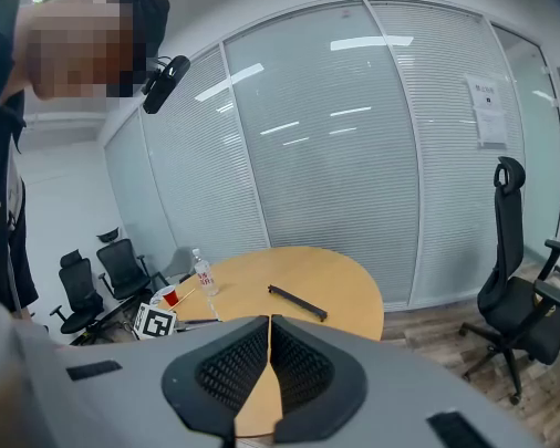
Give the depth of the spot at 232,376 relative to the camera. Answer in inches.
2.6 in
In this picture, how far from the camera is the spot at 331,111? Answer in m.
0.905 m
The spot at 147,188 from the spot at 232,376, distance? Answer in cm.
208.8 cm
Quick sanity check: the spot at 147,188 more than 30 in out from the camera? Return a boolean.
true
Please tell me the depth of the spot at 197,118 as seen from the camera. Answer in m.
1.145 m
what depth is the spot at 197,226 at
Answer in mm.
1448 mm
